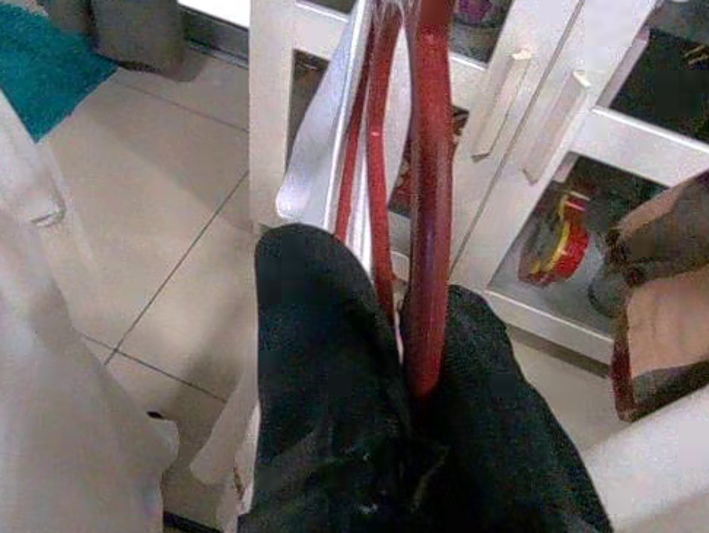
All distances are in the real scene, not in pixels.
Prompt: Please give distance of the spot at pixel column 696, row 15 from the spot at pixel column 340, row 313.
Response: 29.7 in

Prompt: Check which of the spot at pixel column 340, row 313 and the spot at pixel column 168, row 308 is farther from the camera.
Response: The spot at pixel column 168, row 308

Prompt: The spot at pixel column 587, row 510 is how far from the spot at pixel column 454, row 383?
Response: 0.7 in

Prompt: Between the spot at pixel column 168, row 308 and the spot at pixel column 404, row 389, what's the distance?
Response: 38.1 in

